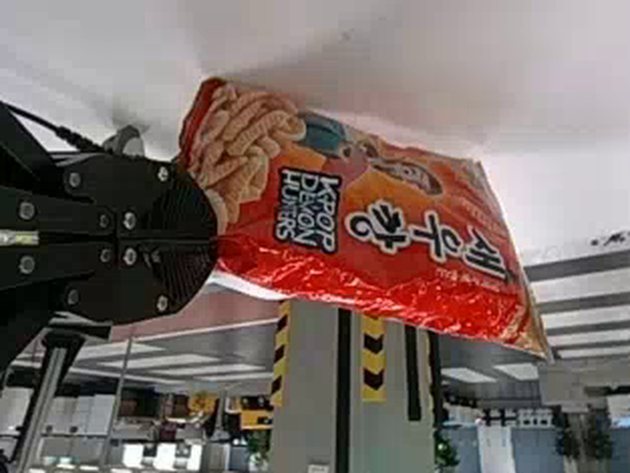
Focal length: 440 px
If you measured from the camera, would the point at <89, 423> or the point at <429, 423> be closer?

The point at <429, 423>

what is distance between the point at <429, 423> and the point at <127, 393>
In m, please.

Roughly 9.55 metres

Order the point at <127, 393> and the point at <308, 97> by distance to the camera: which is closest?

The point at <308, 97>

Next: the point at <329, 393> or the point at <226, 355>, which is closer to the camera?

The point at <329, 393>

